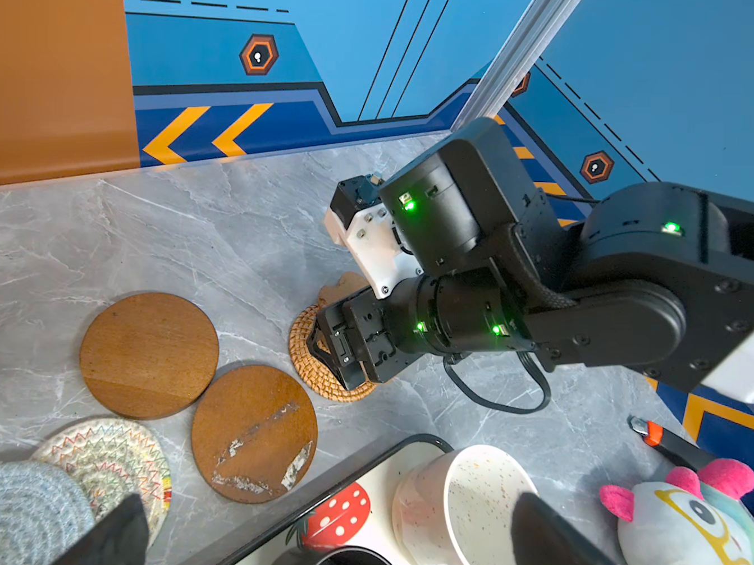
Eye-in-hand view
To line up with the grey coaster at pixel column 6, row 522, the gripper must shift left.
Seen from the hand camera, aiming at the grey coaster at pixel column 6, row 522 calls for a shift down.
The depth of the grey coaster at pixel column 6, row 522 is twenty-five centimetres.
